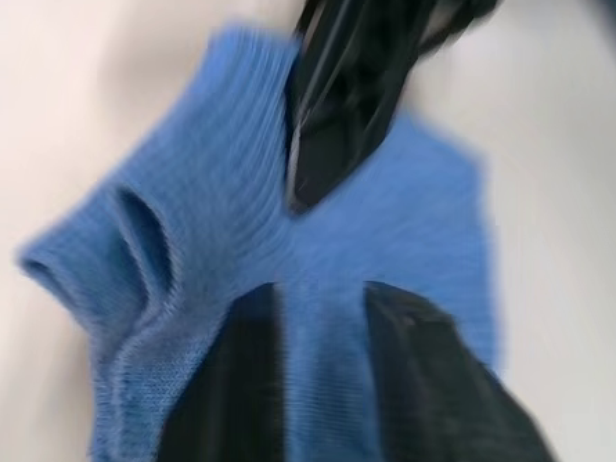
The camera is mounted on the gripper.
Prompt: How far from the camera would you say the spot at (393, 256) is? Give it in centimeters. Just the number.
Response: 14.3

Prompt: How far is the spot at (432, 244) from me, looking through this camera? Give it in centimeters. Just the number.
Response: 15.1

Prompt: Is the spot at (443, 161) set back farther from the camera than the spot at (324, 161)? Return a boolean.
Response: true

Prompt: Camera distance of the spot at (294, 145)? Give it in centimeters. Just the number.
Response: 13.0

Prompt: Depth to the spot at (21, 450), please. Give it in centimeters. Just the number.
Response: 12.0

